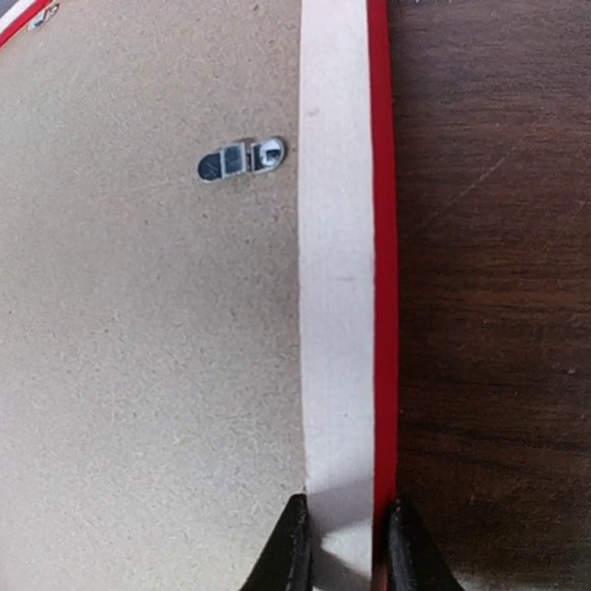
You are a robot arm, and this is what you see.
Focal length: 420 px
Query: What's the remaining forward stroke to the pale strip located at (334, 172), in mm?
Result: Something like 25 millimetres.
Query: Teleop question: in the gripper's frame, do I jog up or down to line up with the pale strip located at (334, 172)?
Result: Move the gripper up.
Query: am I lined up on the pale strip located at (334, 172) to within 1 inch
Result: Nope
